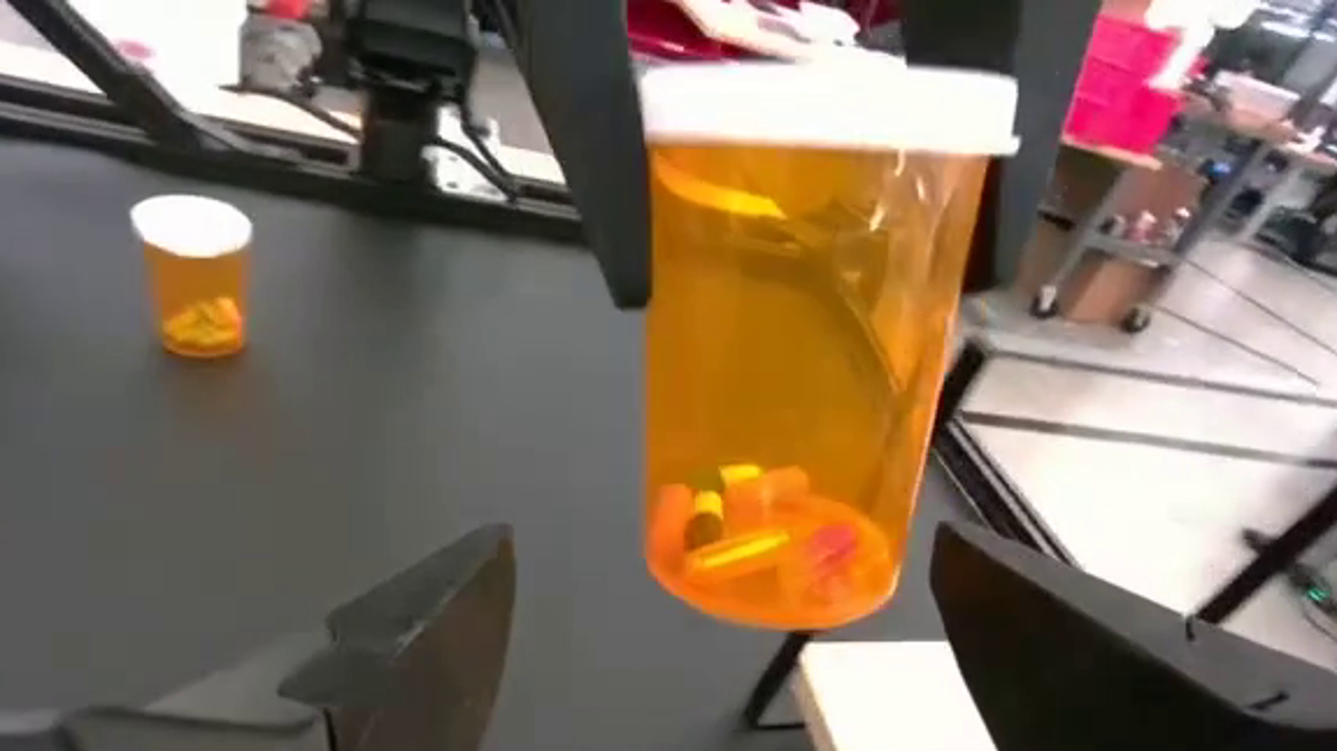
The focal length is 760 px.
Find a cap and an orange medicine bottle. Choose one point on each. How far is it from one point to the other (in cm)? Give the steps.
Cap: pixel (828, 110), depth ≈ 7.2 cm
Orange medicine bottle: pixel (805, 349), depth ≈ 8.5 cm
Difference in the image plane ≈ 2.2 cm
Depth difference = 8.5 - 7.2 = 1.3 cm
Distance = √(difference in the image plane² + depth difference²) = √(2.2² + 1.3²) = 2.6 cm
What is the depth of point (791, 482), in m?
0.092
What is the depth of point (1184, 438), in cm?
279.4
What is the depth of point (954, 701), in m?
0.273
